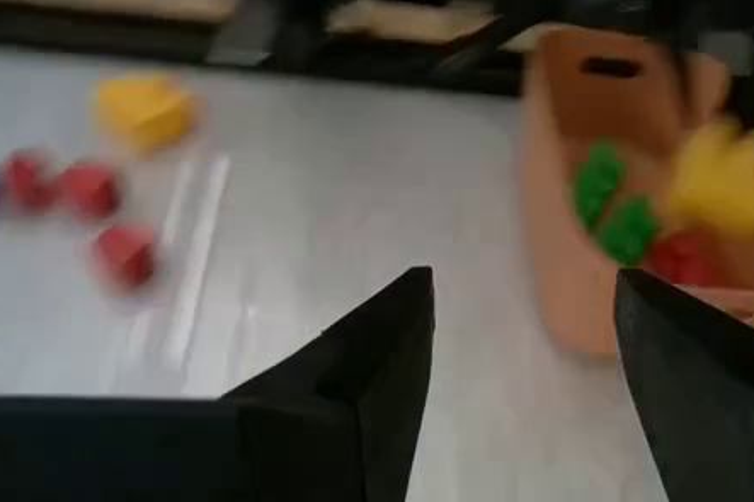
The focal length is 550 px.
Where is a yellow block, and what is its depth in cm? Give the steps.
Position in the image: (143, 109)
Endpoints: (145, 75), (145, 152)
Span in pixels = 152 - 75 = 77 px
Real span ≈ 6.9 cm
Distance = focal length × real span / span in pixels = 550 × 6.9 / 77 = 49.3 cm
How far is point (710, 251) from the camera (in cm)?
45.9
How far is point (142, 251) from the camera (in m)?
0.370
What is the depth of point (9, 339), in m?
0.339
